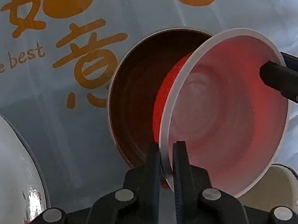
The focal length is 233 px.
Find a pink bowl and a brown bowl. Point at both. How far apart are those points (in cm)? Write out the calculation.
Pink bowl: pixel (229, 115), depth ≈ 18.4 cm
Brown bowl: pixel (138, 92), depth ≈ 17.9 cm
Gap across the image ≈ 7.6 cm
Depth gap = 18.4 − 17.9 = 0.5 cm
Distance = √(gap across the image² + depth gap²) = √(7.6² + 0.5²) = 7.6 cm
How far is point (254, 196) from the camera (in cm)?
20.6
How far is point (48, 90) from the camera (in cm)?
20.2
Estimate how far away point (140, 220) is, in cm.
6.9
